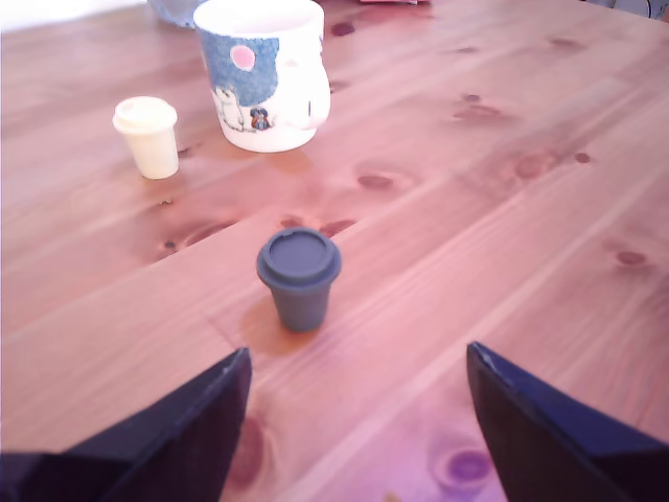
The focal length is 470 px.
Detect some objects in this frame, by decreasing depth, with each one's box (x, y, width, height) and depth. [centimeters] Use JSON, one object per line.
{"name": "white blue ceramic mug", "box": [193, 0, 137, 152], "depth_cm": 29.7}
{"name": "cream miniature cup", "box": [112, 96, 67, 83], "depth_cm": 28.1}
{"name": "dark gray miniature cup", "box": [257, 227, 85, 105], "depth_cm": 19.6}

